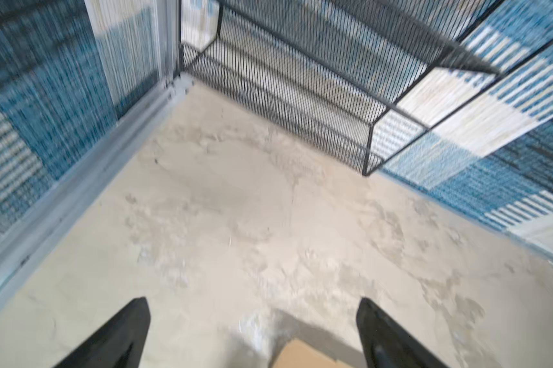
Prompt: Distance from the jaw tips to the cardboard near x=302, y=367 along the approach axis?
Response: 8.0 centimetres.

Prompt: Tell me the sideways offset of the cardboard near x=302, y=367 relative to the end effector.
Response: 6.5 centimetres to the right.

